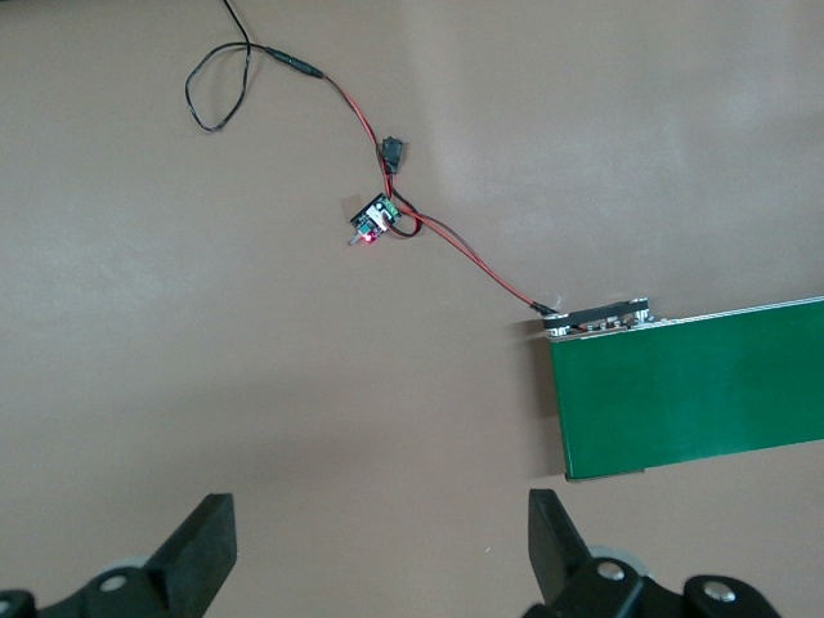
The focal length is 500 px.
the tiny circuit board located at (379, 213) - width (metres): 0.034
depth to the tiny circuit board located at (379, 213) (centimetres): 56.0
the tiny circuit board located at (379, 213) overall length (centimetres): 6.4
